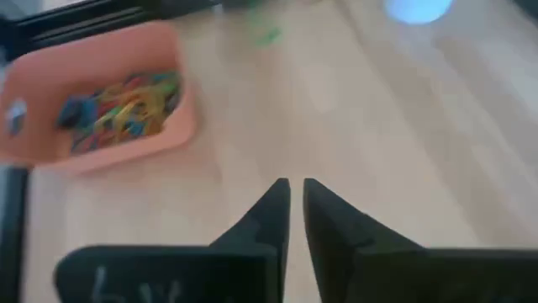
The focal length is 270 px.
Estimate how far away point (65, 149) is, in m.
0.344
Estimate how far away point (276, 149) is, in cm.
33.2
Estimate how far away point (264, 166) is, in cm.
32.4
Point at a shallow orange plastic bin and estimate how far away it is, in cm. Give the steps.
Location: (71, 68)
Endpoints: (74, 41), (106, 165)
Size in pixels = sqrt((106 - 74)^2 + (165 - 41)^2) = 128 px
Actual size: about 15.2 cm
Distance from the camera = focal length * actual size / size in pixels = 270 * 15.2 / 128 = 32.1 cm
